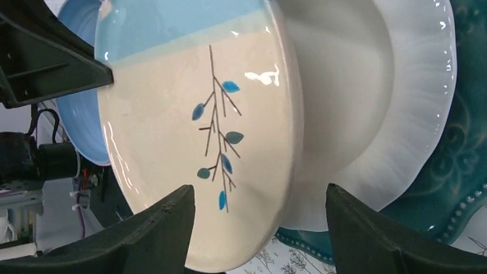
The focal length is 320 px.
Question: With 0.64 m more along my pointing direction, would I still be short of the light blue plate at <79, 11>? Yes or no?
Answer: No.

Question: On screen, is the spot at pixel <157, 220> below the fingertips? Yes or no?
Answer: Yes.

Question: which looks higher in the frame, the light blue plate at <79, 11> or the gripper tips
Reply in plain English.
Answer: The light blue plate at <79, 11> is higher in the frame.

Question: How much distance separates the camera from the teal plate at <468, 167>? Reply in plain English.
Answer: About 0.153 m from the camera.

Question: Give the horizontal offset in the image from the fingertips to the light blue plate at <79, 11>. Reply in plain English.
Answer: Should be 0.220 m to the left.

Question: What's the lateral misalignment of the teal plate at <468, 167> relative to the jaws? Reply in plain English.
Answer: About 0.100 m to the right, I think.

